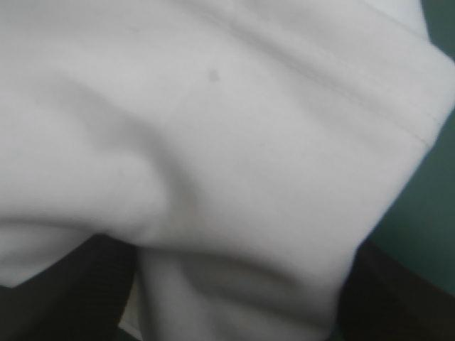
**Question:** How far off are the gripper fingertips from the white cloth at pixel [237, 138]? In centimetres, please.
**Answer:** The white cloth at pixel [237, 138] is 4.4 cm away.

